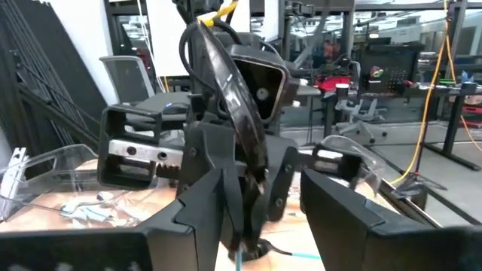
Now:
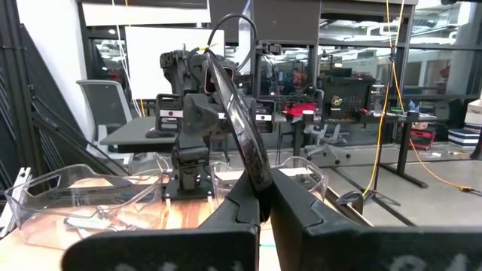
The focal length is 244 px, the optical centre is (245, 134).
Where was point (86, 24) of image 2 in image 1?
[109, 0]
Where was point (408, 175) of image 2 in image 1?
[456, 155]
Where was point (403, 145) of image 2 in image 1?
[452, 122]
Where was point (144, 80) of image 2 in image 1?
[167, 56]
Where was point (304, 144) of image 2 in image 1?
[335, 121]
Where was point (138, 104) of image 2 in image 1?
[162, 81]
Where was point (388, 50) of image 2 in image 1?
[440, 13]
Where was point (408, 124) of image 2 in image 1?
[460, 98]
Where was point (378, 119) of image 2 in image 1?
[425, 92]
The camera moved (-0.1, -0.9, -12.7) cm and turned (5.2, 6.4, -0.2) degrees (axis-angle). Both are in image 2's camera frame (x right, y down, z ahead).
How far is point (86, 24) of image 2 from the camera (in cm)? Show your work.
Same point in image 1: (109, 0)
Lens distortion: small
Corrected for the turn = (109, 0) rotated by (-5.2, -6.4, 0.2) degrees = (79, 19)
Parallax in x = 79 − 86 = -7 px, too small to triangulate
Depth ≈ 305.4 cm
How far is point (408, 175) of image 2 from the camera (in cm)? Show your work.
Same point in image 1: (456, 155)
Lens distortion: small
Corrected for the turn = (456, 155) rotated by (-5.2, -6.4, 0.2) degrees = (414, 175)
Parallax in x = 414 − 408 = 6 px, too small to triangulate
Depth ≈ 304.4 cm
